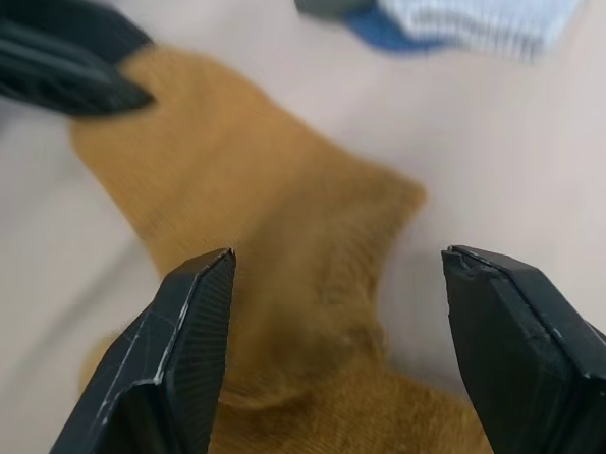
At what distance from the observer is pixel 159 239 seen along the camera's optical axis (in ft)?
0.456

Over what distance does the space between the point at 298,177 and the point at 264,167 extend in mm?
14

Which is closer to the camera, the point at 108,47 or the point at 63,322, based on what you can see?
the point at 63,322

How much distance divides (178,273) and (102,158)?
10.2 cm

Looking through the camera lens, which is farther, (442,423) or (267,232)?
(267,232)

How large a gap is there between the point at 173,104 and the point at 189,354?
0.125 metres

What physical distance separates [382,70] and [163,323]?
0.146m

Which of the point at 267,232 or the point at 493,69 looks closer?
the point at 267,232

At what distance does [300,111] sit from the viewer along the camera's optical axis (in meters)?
0.162

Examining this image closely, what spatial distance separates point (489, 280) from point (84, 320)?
0.123 m

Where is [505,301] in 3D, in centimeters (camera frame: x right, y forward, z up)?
(3.5, 6.9, -1.3)

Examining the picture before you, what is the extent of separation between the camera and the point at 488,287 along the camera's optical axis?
7.5 cm

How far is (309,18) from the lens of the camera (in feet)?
0.625

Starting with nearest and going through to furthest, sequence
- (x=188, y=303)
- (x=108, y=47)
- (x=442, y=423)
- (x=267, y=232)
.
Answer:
(x=188, y=303)
(x=442, y=423)
(x=267, y=232)
(x=108, y=47)

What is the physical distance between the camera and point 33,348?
129 mm

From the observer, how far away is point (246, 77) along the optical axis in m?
0.174

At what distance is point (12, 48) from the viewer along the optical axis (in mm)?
134

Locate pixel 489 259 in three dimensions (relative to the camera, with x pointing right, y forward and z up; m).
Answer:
(0.039, 0.084, -0.007)

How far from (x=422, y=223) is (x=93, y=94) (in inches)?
5.02

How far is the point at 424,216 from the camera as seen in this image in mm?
129

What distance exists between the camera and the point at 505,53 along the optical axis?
171mm

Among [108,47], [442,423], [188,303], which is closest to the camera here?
[188,303]

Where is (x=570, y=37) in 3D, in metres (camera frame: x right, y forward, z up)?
(0.116, 0.171, 0.082)
